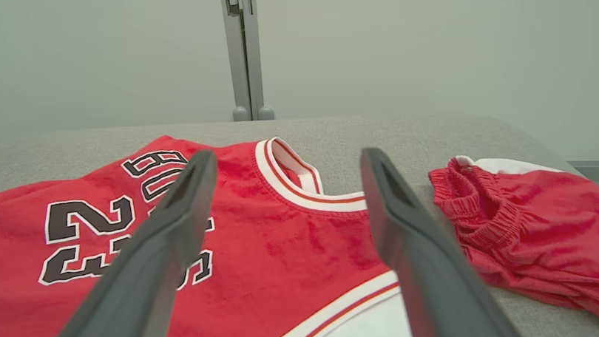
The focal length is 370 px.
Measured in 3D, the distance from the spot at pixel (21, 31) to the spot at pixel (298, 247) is 90.0 centimetres.
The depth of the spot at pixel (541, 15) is 78.6 centimetres.
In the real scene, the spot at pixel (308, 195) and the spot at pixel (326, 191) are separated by 7.2 centimetres, point to point.
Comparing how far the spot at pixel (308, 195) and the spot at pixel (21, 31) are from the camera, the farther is the spot at pixel (21, 31).
